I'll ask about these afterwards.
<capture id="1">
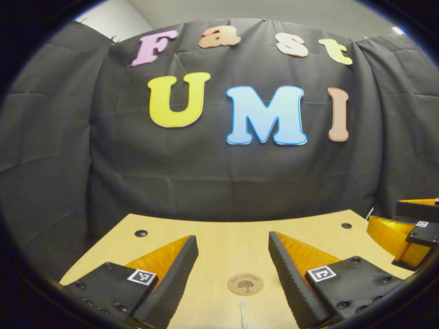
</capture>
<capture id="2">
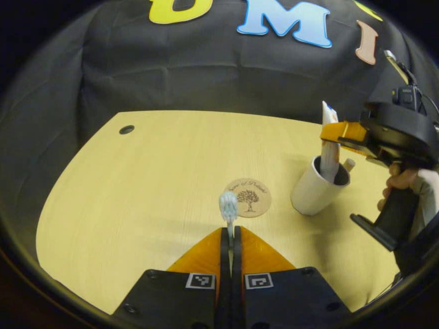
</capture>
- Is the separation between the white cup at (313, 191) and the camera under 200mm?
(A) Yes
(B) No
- B
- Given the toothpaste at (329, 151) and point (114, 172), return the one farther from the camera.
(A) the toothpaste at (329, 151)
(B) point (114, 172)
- B
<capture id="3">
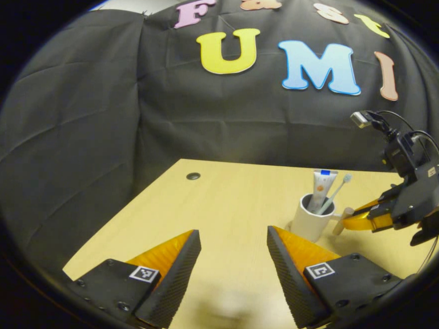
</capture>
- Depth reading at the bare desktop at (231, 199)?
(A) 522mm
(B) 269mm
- A
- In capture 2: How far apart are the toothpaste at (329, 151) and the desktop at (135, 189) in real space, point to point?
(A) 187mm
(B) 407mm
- B
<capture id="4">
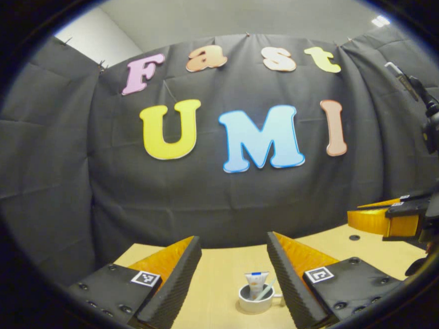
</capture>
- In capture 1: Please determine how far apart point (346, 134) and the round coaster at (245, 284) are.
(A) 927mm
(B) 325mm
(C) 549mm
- A
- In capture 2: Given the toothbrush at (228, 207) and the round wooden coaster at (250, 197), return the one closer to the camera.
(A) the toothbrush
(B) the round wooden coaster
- A
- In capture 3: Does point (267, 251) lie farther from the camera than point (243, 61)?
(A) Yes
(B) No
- B
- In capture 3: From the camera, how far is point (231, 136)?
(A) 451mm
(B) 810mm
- B
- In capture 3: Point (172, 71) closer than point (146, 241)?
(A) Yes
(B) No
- B
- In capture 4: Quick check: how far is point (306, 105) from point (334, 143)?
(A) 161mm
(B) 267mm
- B
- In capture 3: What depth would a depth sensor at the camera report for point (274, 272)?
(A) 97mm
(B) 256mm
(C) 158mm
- B
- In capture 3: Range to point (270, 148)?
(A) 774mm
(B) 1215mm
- A
